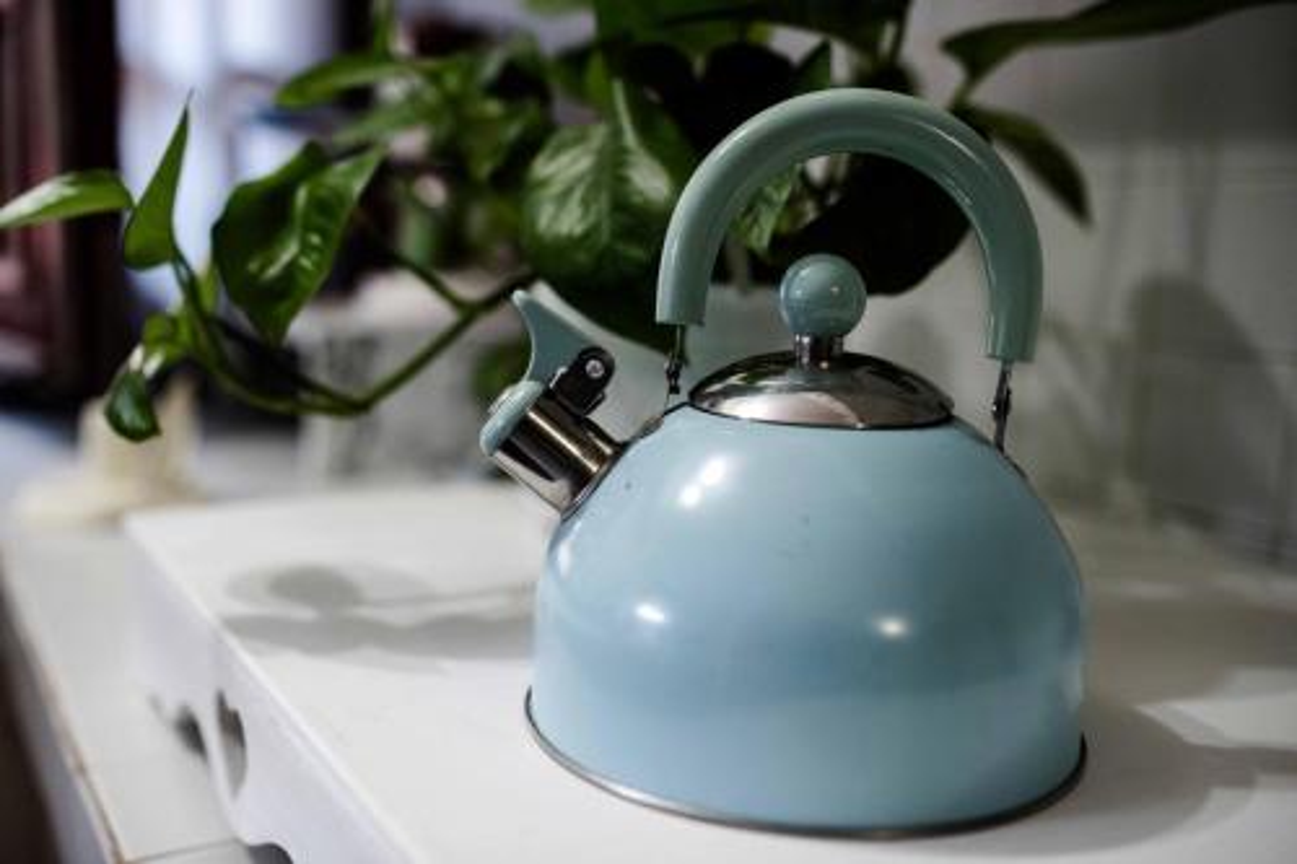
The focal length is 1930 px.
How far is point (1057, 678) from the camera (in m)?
0.633
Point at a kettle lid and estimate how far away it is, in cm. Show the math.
Position in the image: (823, 364)
Endpoints: (706, 377), (953, 403)
Size in the image = sqrt((953 - 706)^2 + (403 - 377)^2) = 248 px
Physical size ≈ 8.4 cm
Distance from the camera = focal length * physical size / size in the image = 1930 * 8.4 / 248 = 65.4 cm
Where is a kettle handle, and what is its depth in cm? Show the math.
Position in the image: (859, 136)
Endpoints: (688, 182), (1033, 219)
Size in the image = sqrt((1033 - 688)^2 + (219 - 182)^2) = 347 px
Physical size ≈ 11.5 cm
Distance from the camera = focal length * physical size / size in the image = 1930 * 11.5 / 347 = 64.0 cm
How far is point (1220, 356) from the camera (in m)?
1.025
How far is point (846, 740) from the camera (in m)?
0.604
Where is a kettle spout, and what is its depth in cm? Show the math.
Position in the image: (553, 411)
Endpoints: (551, 504), (553, 312)
Size in the image = sqrt((553 - 551)^2 + (504 - 312)^2) = 192 px
Physical size ≈ 6.9 cm
Distance from the camera = focal length * physical size / size in the image = 1930 * 6.9 / 192 = 69.4 cm
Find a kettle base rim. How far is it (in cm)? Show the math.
Position in the image: (813, 828)
Endpoints: (538, 745), (1057, 803)
Size in the image = sqrt((1057 - 538)^2 + (803 - 745)^2) = 522 px
Physical size ≈ 16.9 cm
Distance from the camera = focal length * physical size / size in the image = 1930 * 16.9 / 522 = 62.5 cm
